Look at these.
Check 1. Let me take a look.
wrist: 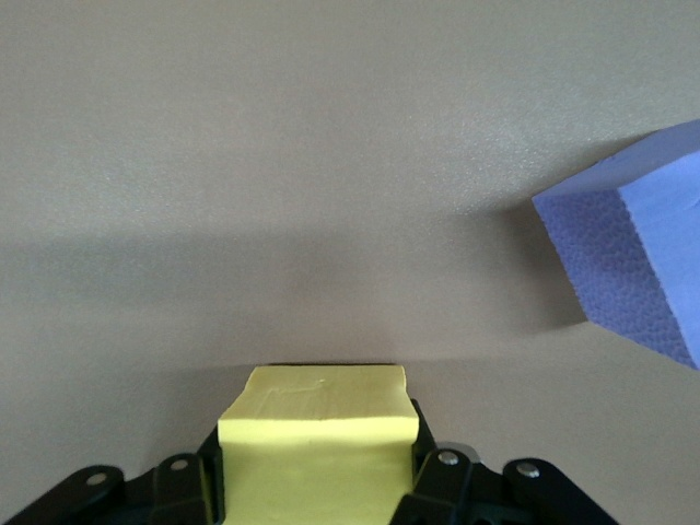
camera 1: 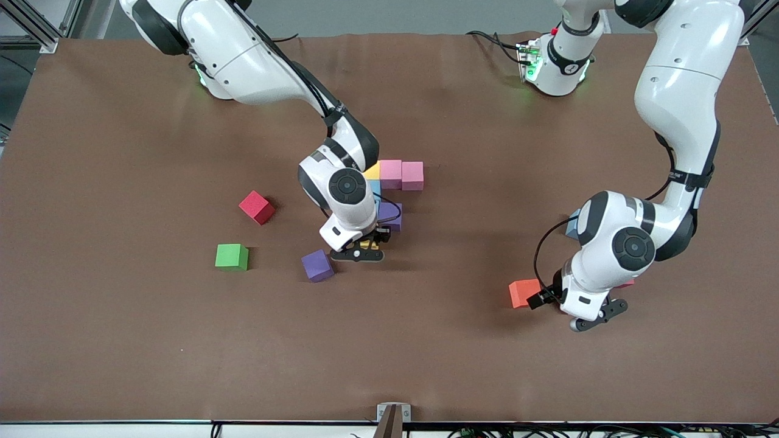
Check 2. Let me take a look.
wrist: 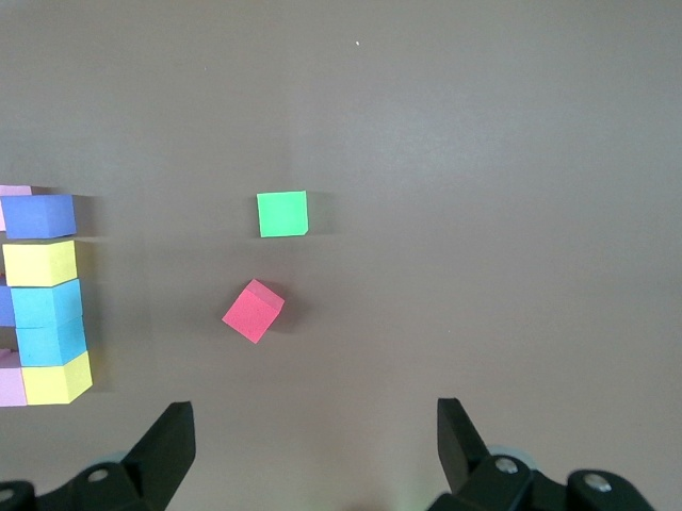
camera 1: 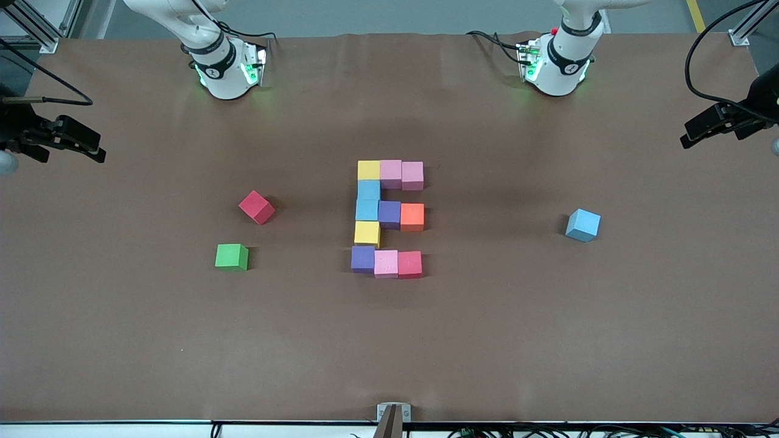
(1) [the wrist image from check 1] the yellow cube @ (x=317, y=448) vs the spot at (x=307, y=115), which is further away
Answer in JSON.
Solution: {"estimate": "spot at (x=307, y=115)"}
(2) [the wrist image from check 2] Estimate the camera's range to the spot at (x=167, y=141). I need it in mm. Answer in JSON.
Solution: {"estimate_mm": 604}
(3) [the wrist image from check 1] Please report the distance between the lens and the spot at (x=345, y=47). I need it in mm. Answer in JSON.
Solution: {"estimate_mm": 169}
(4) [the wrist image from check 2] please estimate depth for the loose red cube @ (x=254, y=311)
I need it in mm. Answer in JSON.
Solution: {"estimate_mm": 585}
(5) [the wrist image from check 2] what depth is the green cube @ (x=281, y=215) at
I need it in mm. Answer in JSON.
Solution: {"estimate_mm": 565}
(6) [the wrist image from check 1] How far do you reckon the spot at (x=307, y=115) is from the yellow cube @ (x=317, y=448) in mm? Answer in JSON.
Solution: {"estimate_mm": 125}
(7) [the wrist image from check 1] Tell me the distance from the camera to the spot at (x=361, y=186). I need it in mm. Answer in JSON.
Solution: {"estimate_mm": 175}
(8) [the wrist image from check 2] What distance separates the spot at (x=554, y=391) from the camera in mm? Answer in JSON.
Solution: {"estimate_mm": 669}
